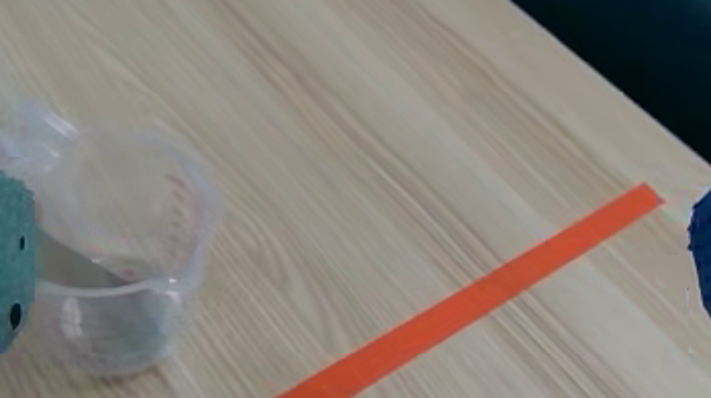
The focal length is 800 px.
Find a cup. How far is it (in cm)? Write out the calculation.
Pixel: (129, 209)
Edges: (84, 130), (160, 360)
Span in pixels = sqrt((160 - 84)^2 + (360 - 130)^2) = 242 px
Real span ≈ 11.0 cm
Depth = focal length * real span / span in pixels = 800 * 11.0 / 242 = 36.4 cm
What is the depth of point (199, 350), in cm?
39.1
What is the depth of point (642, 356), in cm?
44.6
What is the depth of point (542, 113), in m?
0.571
